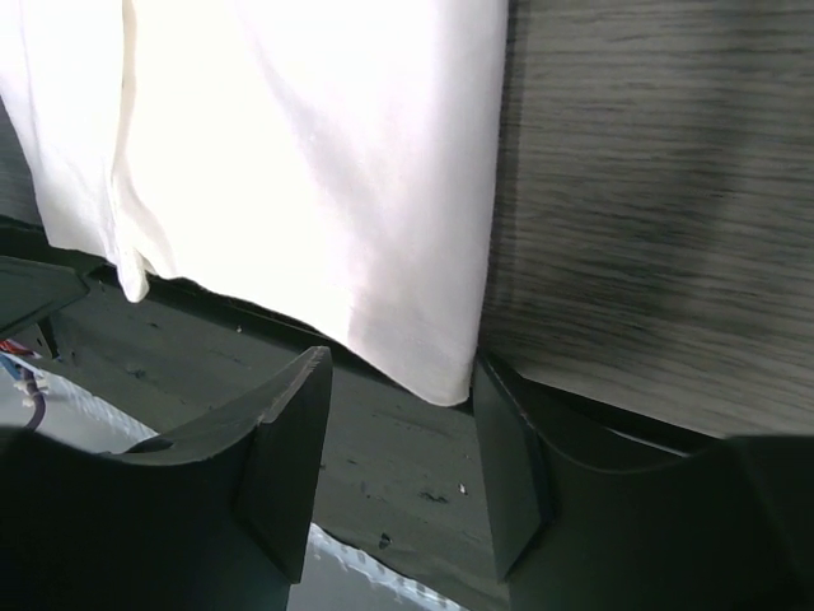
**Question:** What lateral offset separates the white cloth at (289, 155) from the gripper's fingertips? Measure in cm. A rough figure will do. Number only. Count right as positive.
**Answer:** -3

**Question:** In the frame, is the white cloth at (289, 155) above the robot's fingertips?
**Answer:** yes

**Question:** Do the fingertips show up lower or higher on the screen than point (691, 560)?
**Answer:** higher

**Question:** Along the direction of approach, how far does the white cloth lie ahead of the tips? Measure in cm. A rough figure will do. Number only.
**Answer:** 5

